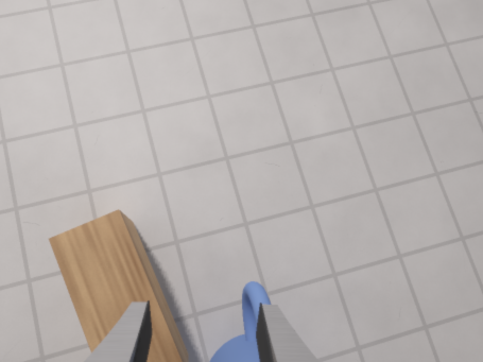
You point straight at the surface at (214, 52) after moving 0.6 centimeters right and 7.7 centimeters up.
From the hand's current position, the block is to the left.
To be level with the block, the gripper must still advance 5.6 centimeters.
